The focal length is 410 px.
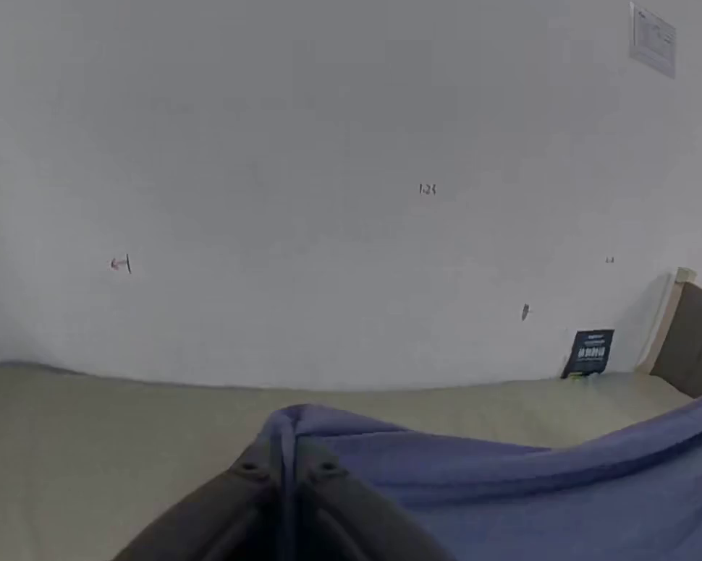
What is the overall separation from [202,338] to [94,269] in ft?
0.942

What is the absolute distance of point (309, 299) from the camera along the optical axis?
885 millimetres

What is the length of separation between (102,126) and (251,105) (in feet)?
0.993

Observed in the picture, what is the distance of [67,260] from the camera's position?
0.744m

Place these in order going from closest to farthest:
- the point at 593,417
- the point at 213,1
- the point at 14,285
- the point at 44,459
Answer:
the point at 44,459, the point at 213,1, the point at 14,285, the point at 593,417

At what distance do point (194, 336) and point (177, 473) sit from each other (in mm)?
331

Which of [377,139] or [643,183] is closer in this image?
[377,139]

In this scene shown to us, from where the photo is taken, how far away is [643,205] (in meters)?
0.993

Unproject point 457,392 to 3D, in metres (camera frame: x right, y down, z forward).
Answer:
(0.267, 0.277, 0.980)

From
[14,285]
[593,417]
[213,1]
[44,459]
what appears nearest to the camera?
[44,459]

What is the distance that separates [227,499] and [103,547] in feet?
1.928

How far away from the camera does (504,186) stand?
883 millimetres

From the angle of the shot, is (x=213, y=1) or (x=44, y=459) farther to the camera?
(x=213, y=1)

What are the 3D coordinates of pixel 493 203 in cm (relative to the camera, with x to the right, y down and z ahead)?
(32.7, -17.2, 89.3)

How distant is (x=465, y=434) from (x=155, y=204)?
2.629ft

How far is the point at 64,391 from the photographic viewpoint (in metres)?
0.731

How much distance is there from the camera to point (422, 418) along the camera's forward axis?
0.862 meters

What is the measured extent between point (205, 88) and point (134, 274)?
16.27 inches

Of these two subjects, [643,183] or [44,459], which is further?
[643,183]

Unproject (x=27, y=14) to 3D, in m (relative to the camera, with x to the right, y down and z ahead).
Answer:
(-0.636, -0.551, 0.532)

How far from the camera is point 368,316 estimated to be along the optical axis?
92.9 centimetres

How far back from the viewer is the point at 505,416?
899mm

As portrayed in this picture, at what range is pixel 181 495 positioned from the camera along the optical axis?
568 mm
